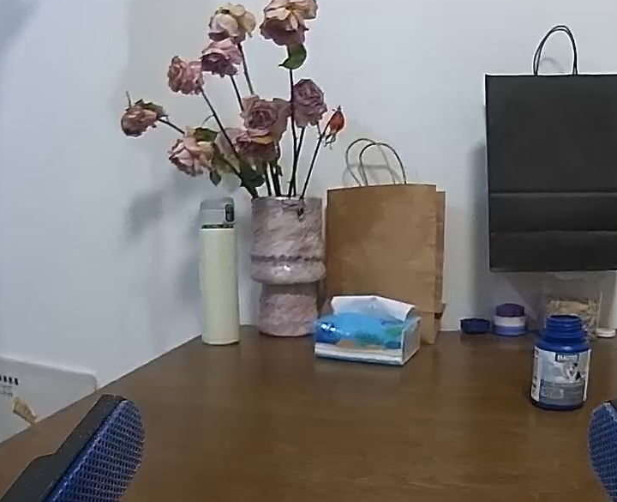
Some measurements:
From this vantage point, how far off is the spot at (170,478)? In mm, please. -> roughly 395 mm
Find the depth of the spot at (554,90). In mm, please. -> roughly 759 mm
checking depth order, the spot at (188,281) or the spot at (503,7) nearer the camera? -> the spot at (503,7)
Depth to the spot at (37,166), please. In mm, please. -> roughly 1144 mm
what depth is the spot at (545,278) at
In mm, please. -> roughly 850 mm
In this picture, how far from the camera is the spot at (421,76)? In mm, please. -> roughly 926 mm
